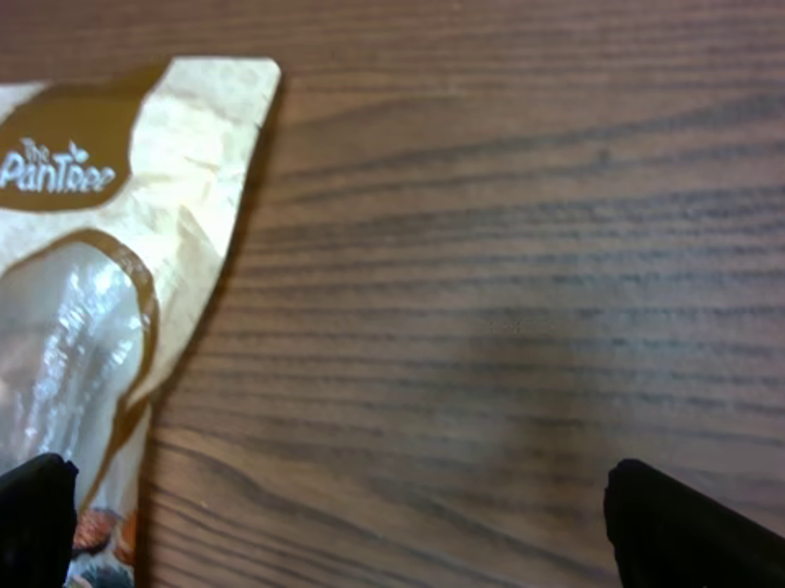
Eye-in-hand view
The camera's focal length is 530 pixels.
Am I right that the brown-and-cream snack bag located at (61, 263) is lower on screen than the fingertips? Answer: No.
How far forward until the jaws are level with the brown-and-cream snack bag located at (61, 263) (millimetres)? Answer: 89 mm from the fingertips.
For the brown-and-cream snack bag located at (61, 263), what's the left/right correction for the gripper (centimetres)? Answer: That's 9.7 cm to the left.
